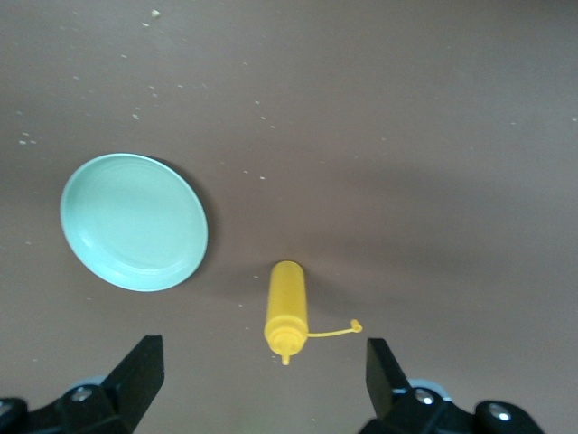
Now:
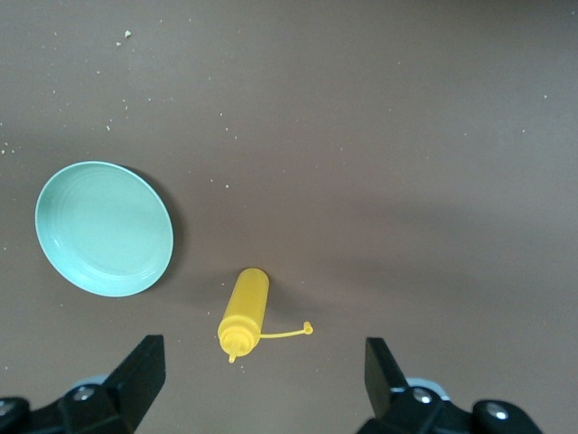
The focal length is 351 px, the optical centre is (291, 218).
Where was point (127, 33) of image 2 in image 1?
[155, 12]
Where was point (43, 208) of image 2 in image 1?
[68, 202]
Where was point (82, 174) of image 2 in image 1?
[109, 167]
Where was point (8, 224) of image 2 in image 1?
[31, 218]
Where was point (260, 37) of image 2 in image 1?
[301, 17]
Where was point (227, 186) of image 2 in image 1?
[262, 178]
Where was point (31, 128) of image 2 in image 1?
[52, 118]
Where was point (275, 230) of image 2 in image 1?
[312, 222]
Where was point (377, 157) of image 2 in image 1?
[421, 147]
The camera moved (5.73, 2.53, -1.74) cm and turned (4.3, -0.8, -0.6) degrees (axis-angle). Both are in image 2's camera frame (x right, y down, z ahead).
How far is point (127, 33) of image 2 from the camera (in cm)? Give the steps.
Match in image 1: (155, 12)
Lens distortion: small
Without the rotation = (155, 12) rotated by (-4.3, 0.8, 0.6) degrees = (168, 46)
Shift in x = 168 - 127 = 41 px
Pixels from centre = 168 - 291 = -123 px
Depth = (focal length * move right - pixels from centre * move ahead) / shift = (351 * 5.73 - (-123) * (-1.74)) / 41 = (2011.23 - 214.02) / 41 = 1797.21 / 41 = 43.8 cm
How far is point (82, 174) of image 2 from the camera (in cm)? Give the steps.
Match in image 1: (109, 167)
Lens distortion: small
Without the rotation = (109, 167) rotated by (-4.3, 0.8, 0.6) degrees = (117, 192)
Shift in x = 117 - 82 = 35 px
Pixels from centre = 117 - 291 = -174 px
Depth = (focal length * move right - pixels from centre * move ahead) / shift = (351 * 5.73 - (-174) * (-1.74)) / 35 = (2011.23 - 302.76) / 35 = 1708.47 / 35 = 48.8 cm
